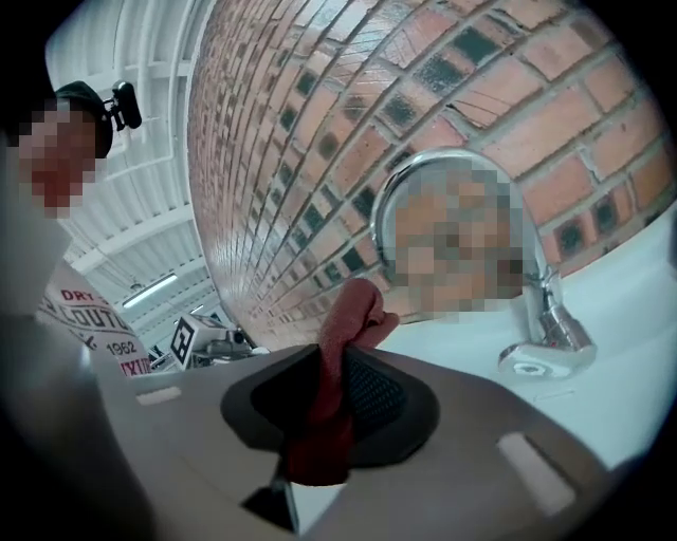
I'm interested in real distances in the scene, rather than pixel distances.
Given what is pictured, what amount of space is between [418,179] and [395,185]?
0.021m

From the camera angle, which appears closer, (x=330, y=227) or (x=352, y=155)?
(x=352, y=155)

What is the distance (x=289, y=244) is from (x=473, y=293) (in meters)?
0.426

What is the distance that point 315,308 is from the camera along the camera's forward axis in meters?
0.510

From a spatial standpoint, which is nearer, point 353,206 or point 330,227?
point 353,206

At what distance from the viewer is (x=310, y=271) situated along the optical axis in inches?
16.84

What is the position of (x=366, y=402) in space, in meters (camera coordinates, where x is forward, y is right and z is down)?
(0.080, 0.018, 0.082)

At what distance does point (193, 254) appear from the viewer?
2594 mm

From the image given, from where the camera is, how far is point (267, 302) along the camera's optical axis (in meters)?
0.852

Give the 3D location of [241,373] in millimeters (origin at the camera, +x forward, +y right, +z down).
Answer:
(62, -46, 51)

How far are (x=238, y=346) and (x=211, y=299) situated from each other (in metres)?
4.885

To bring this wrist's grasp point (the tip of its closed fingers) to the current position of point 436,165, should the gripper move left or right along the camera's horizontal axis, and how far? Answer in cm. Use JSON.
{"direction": "right", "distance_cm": 8.6}

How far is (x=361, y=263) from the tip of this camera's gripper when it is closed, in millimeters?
218

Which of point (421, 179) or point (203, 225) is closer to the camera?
point (421, 179)

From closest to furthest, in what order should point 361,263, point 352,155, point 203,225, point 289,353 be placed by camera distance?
point 289,353 < point 352,155 < point 361,263 < point 203,225

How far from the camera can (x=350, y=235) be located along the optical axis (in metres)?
0.292

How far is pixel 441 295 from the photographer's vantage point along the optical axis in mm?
232

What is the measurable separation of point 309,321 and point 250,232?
41.8 centimetres

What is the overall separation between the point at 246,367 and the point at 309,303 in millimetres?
464

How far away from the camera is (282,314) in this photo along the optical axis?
0.759 m

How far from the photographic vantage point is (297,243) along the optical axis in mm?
407

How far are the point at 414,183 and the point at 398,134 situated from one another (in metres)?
0.110

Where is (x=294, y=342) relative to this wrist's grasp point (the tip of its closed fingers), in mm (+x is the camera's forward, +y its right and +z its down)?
(795, -255, 403)

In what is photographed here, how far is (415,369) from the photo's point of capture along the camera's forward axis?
0.071 meters

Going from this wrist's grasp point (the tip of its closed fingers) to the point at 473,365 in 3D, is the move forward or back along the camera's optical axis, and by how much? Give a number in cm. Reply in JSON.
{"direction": "forward", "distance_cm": 5.6}

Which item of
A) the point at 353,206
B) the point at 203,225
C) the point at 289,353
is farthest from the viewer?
the point at 203,225

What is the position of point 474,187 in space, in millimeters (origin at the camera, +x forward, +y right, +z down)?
(101, 114, -68)
